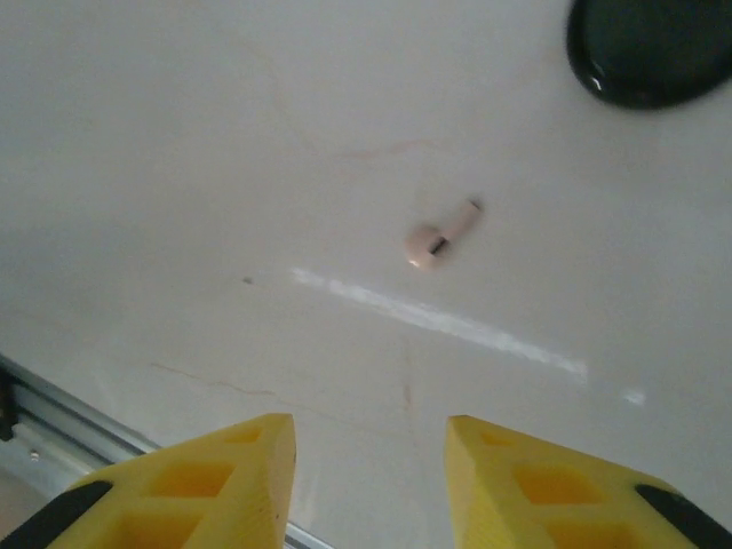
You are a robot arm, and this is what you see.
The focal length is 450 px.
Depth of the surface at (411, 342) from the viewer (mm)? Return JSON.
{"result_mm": 196}
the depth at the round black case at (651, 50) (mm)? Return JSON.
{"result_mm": 117}
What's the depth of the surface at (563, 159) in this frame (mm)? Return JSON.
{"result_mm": 150}
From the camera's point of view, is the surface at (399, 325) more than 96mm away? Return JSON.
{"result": true}
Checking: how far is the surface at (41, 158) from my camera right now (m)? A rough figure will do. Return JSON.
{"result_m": 0.27}
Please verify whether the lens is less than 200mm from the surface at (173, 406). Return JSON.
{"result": false}
